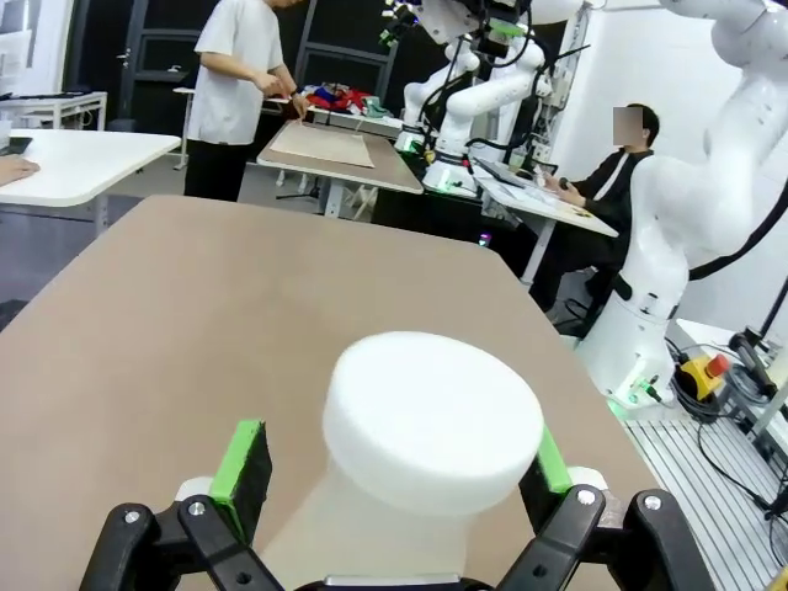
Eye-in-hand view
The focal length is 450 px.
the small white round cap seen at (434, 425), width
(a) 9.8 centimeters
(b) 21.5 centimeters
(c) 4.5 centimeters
(c) 4.5 centimeters
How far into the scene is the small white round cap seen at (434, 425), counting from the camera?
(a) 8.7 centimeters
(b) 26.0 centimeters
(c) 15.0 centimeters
(a) 8.7 centimeters
